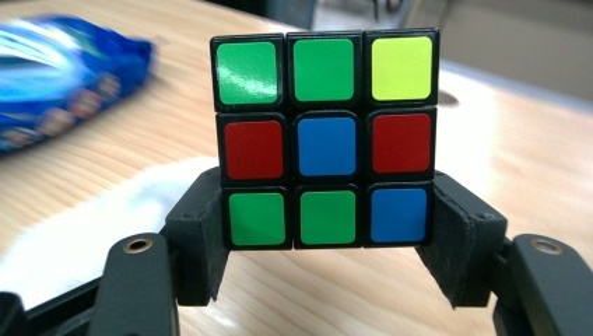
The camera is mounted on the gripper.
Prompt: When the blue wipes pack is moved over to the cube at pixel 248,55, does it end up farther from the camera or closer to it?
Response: Closer

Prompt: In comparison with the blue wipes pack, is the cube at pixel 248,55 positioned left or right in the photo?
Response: Right

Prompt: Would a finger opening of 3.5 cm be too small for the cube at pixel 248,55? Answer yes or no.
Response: No

